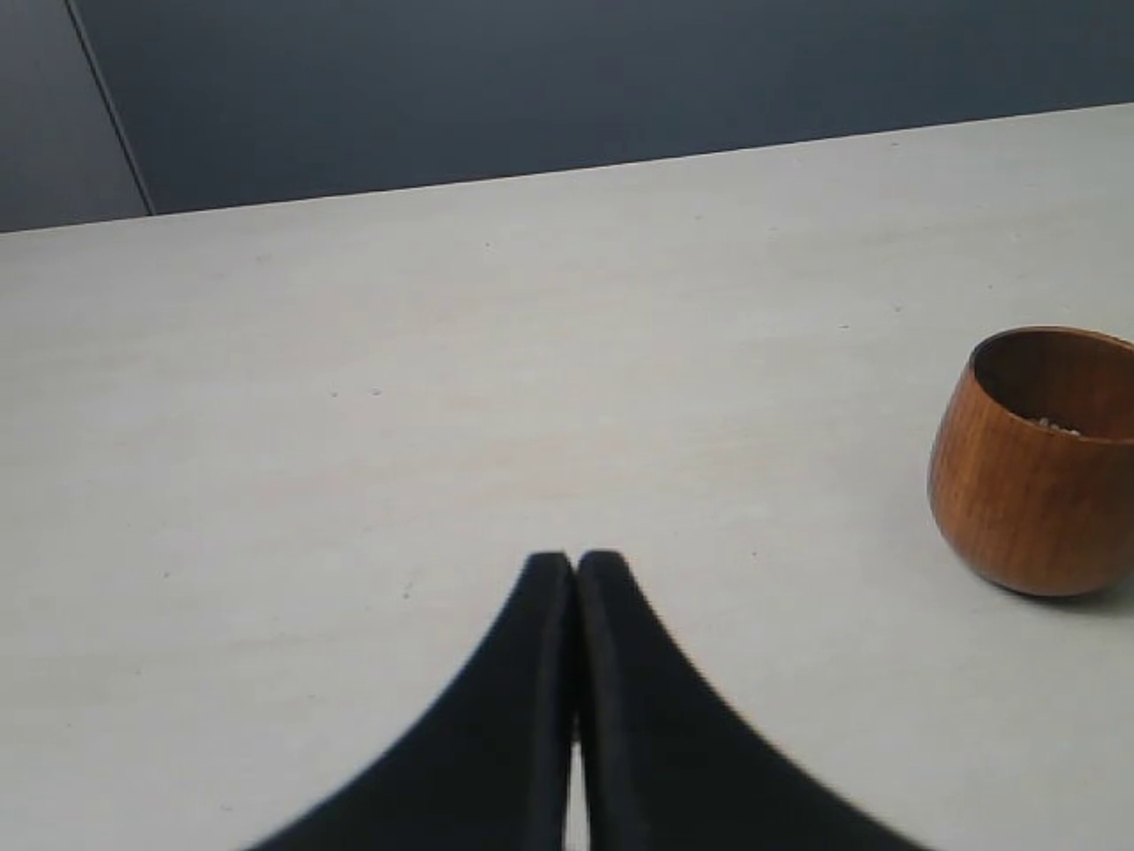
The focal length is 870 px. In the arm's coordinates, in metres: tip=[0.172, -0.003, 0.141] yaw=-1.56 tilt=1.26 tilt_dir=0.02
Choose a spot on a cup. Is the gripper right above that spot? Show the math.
Cup: pixel (1040, 461)
Spot straight below the gripper: below the picture
Gap right in the picture ≈ 0.143 m
Gap up in the picture ≈ 0.124 m
Picture right, in the arm's axes = (cos(yaw), sin(yaw)) = (cos(-1.56), sin(-1.56)) = (0.011, -1.000)
Picture up, in the arm's axes = (-sin(yaw), cos(yaw)) = (1.000, 0.011)
Move = gap right × picture right + gap up × picture up = 0.143 × (0.011, -1.000) + 0.124 × (1.000, 0.011) = (0.126, -0.142) m
Goal = tip + move = (0.172, -0.003) + (0.126, -0.142) = (0.298, -0.145) m
Length of the move = √(0.126² + (-0.142)²) = 0.190 m
Lined up (within 0.02 m)? 0.190 ≥ 0.02, so no
